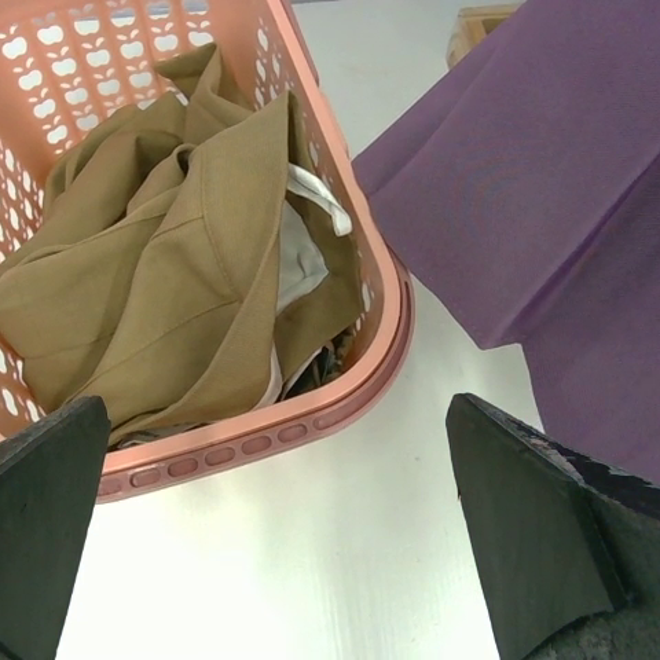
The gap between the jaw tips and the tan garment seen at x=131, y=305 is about fourteen centimetres.
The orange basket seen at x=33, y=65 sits thirty-two centimetres from the gripper's fingertips.
